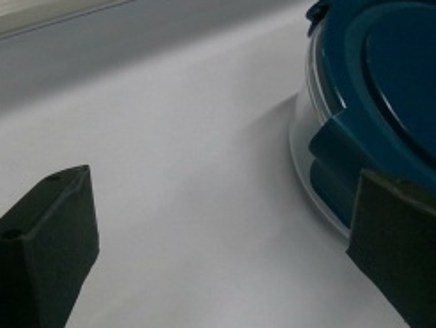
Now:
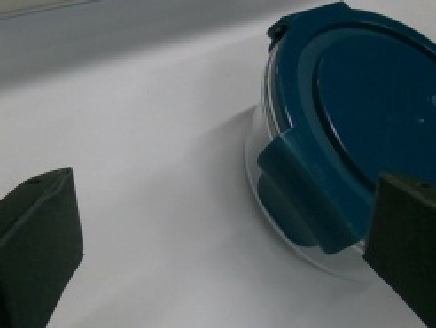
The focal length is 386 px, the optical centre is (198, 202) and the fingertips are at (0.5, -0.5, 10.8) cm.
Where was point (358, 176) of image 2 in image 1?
[421, 155]
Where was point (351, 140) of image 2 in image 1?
[410, 118]
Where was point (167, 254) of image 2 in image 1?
[213, 250]
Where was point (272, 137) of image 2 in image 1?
[322, 121]
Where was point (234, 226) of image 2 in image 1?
[283, 219]
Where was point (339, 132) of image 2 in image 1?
[396, 109]
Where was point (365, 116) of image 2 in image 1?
[423, 91]
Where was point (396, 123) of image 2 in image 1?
out of view
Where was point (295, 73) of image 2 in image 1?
[342, 53]
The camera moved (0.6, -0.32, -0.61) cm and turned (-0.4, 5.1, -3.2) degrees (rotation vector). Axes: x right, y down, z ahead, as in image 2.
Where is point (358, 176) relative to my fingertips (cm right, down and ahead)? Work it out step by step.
Match in image 1: (421, 155)
Lens distortion: small
With the camera's turn undone = (421, 155) rotated by (0.4, -5.1, 3.2) degrees = (380, 166)
Shift in x = 380 - 358 = 22 px
Pixels from centre = 380 - 198 = 182 px
Depth = (focal length × move right - pixels from centre × move ahead) / shift = (386 × 0.6 - 182 × (-0.61)) / 22 = (231.6 - (-111.02)) / 22 = 342.62 / 22 = 15.6 cm
Right of the camera = (x - centre x) × depth / focal length = (358 - 198) × 15.6 / 386 = 6.5 cm
Down from the camera = (y - centre y) × depth / focal length = (176 - 202) × 15.6 / 386 = -1.1 cm
Offset = (right, down, depth) - fingertips = (6.5, -1.1, 15.6) - (0.5, -0.5, 10.8) = (6.0, -0.6, 4.8) cm
Between the fingers? no
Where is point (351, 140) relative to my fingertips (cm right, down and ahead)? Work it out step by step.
Match in image 1: (410, 118)
Lens distortion: small
With the camera's turn undone = (410, 118) rotated by (0.4, -5.1, 3.2) degrees = (372, 129)
Shift in x = 372 - 351 = 21 px
Pixels from centre = 372 - 198 = 174 px
Depth = (focal length × move right - pixels from centre × move ahead) / shift = (386 × 0.6 - 174 × (-0.61)) / 21 = (231.6 - (-106.14)) / 21 = 337.74 / 21 = 16.1 cm
Right of the camera = (x - centre x) × depth / focal length = (351 - 198) × 16.1 / 386 = 6.4 cm
Down from the camera = (y - centre y) × depth / focal length = (140 - 202) × 16.1 / 386 = -2.6 cm
Offset = (right, down, depth) - fingertips = (6.4, -2.6, 16.1) - (0.5, -0.5, 10.8) = (5.9, -2.1, 5.3) cm
Between the fingers? no
